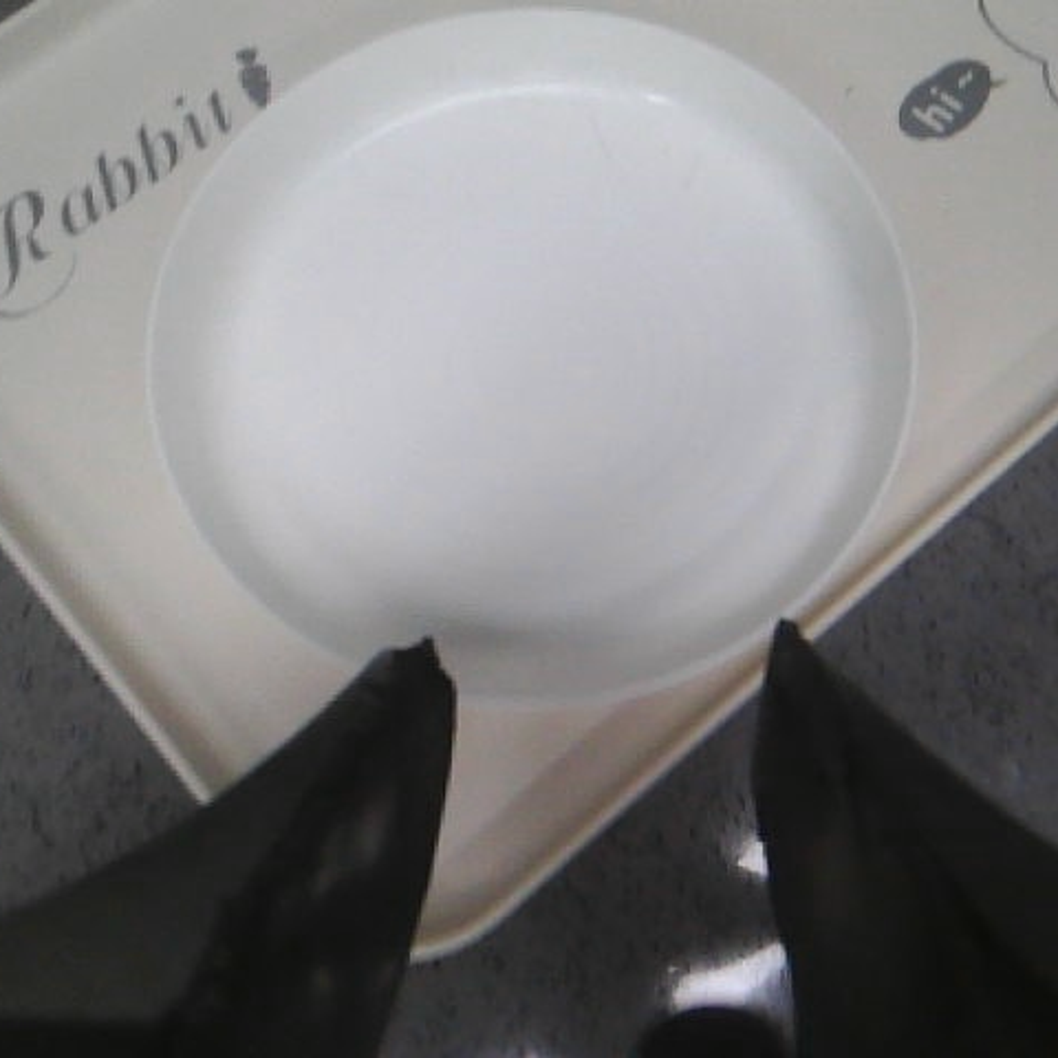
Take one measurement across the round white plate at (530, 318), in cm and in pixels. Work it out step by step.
True span ≈ 18.1 cm
Edges: (177, 235), (889, 468)
Apparent span = √((889 − 177)² + (468 − 235)²) = 749 px
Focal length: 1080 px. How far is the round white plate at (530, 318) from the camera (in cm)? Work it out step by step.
Distance from the camera = focal length × true span / apparent span = 1080 × 18.1 / 749 = 26.1 cm
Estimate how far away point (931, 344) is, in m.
0.28
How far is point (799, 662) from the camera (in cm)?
11.6
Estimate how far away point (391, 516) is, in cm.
26.2
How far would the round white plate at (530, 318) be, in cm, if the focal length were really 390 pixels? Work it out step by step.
Distance from the camera = focal length × true span / apparent span = 390 × 18.1 / 749 = 9.4 cm
